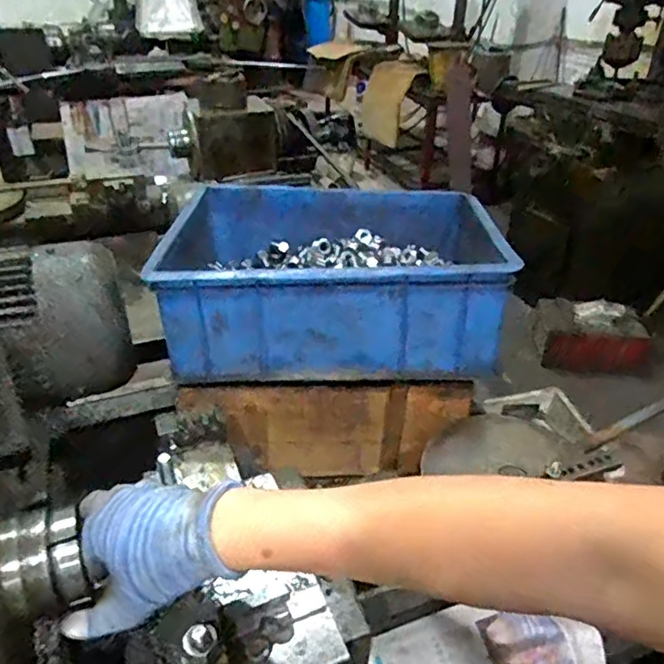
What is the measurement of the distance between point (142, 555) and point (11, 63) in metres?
2.633

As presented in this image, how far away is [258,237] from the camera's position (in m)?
0.889

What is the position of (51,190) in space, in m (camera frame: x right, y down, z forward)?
(-0.623, -0.315, 1.296)

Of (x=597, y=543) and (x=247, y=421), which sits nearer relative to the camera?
(x=597, y=543)

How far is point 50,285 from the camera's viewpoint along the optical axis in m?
0.656

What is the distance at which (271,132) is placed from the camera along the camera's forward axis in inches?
51.70

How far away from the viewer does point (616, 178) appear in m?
2.308

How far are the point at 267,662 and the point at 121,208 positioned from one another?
39.61 inches

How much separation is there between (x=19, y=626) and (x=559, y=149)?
2.380 m

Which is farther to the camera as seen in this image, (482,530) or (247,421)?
(247,421)

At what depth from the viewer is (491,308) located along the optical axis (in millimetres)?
630

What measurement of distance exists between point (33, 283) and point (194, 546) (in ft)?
1.427

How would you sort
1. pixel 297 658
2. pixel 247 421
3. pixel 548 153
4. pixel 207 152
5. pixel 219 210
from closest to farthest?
pixel 297 658
pixel 247 421
pixel 219 210
pixel 207 152
pixel 548 153

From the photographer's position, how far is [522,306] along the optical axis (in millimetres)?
2438

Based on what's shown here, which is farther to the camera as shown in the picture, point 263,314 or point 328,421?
point 328,421

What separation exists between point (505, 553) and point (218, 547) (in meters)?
0.165

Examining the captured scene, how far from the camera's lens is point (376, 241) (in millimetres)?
832

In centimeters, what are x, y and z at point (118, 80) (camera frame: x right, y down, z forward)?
(-94.0, -110.6, 256.6)

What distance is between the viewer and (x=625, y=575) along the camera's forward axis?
10.44 inches

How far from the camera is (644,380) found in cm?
226.3

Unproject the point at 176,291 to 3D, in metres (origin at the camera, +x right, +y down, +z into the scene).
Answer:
(-0.164, -0.043, 0.618)

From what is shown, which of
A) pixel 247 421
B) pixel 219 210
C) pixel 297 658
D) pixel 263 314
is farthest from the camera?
pixel 219 210

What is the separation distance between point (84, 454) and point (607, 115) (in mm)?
2033
